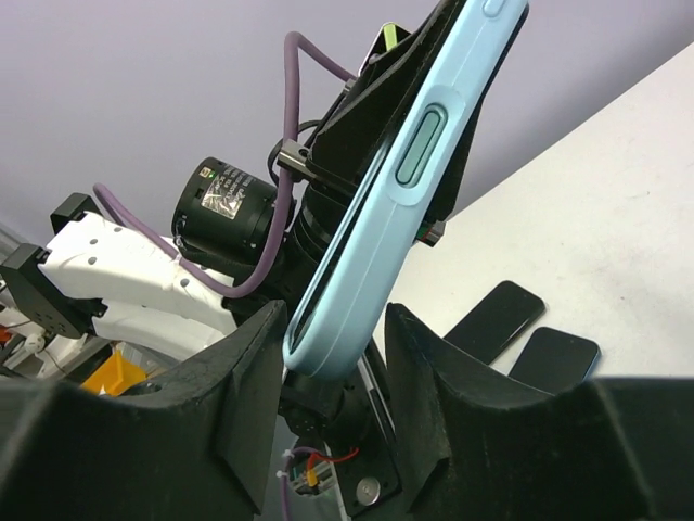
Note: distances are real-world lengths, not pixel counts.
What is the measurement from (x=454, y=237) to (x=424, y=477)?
0.61 metres

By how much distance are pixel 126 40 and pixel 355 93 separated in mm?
438

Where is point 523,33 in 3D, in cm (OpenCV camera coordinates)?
(26.4, -33.5, 62.6)

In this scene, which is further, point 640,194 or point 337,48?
point 337,48

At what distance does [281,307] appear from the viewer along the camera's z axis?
0.14 metres

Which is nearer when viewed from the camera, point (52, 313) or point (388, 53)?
point (388, 53)

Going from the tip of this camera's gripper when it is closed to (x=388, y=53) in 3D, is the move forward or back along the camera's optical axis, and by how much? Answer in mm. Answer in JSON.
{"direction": "forward", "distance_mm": 36}

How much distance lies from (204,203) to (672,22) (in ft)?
2.67

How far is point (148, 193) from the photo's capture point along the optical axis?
0.61m

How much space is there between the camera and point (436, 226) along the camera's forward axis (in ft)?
0.62

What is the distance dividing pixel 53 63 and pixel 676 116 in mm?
801

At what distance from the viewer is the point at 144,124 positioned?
56.3 centimetres

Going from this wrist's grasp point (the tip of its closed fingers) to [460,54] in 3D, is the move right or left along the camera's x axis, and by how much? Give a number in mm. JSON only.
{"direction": "right", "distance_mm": 28}

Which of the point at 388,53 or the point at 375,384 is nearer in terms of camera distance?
the point at 388,53

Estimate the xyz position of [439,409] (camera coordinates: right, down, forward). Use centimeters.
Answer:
(1.5, 2.4, 6.8)

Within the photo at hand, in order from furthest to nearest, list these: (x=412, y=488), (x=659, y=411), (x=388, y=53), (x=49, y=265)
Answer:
(x=49, y=265), (x=388, y=53), (x=412, y=488), (x=659, y=411)

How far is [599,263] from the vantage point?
49.2 cm

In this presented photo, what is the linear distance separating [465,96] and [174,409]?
0.273ft

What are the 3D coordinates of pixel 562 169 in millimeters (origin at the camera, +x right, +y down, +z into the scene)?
(323, -132, 630)

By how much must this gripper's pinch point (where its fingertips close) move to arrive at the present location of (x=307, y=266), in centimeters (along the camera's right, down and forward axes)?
(-1.9, -1.4, 10.4)

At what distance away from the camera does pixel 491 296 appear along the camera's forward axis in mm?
540

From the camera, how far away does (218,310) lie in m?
0.32

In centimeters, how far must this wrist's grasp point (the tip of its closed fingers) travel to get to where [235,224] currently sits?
12.3

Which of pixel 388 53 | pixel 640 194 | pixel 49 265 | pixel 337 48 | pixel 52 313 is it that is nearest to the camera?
pixel 388 53

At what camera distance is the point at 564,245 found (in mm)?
537

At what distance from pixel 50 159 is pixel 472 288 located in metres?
0.59

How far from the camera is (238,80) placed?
1.852ft
